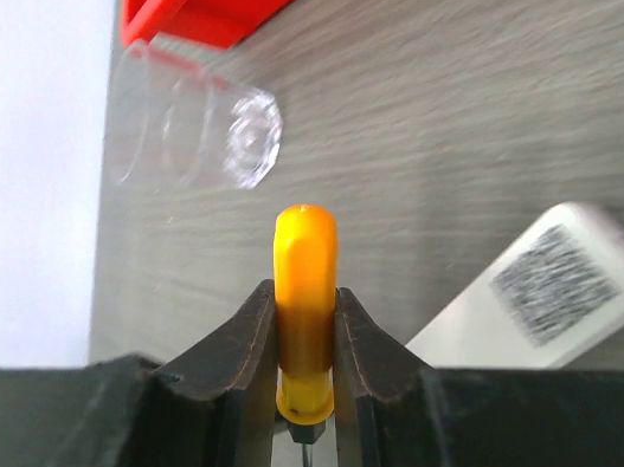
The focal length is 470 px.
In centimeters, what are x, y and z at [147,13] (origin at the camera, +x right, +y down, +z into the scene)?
(-10.2, -13.6, 28.7)

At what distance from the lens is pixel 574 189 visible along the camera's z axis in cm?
15.4

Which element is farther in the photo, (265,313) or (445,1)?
(445,1)

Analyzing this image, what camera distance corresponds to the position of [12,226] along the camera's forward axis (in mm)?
658

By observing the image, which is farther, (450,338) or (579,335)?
(450,338)

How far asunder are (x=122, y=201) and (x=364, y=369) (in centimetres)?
56.5

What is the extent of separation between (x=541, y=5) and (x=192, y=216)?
310 mm

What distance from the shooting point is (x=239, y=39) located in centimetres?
35.5

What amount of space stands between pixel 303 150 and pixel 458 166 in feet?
0.367

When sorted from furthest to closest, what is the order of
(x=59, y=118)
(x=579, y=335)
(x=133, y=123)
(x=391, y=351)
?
(x=59, y=118) > (x=133, y=123) > (x=579, y=335) > (x=391, y=351)

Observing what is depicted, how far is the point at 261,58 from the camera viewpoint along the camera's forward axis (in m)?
0.327

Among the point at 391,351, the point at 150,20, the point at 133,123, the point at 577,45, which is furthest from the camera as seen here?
the point at 133,123

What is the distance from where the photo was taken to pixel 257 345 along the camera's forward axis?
9.2 centimetres

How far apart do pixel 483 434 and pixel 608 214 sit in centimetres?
14.3

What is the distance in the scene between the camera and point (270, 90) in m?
0.314

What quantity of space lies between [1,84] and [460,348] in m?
0.730

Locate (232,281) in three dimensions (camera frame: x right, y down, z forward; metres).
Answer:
(-0.058, 0.036, 0.340)

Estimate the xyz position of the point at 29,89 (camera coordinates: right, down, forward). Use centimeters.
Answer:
(-40.9, -20.8, 66.7)

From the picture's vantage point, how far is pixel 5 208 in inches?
25.71

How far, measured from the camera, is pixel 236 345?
92 millimetres

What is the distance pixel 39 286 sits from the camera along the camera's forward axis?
68.0cm

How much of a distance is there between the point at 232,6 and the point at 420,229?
193 mm
